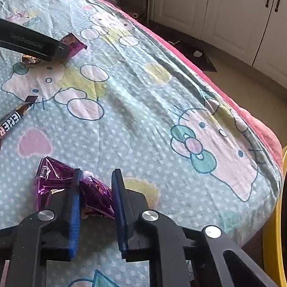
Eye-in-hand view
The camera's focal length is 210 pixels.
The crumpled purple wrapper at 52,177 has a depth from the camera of 130 mm.
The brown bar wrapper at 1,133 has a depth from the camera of 146 mm.
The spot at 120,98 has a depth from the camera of 199 mm.
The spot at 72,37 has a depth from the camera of 207 mm.
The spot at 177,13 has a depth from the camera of 1263 mm.
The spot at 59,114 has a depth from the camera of 179 mm.
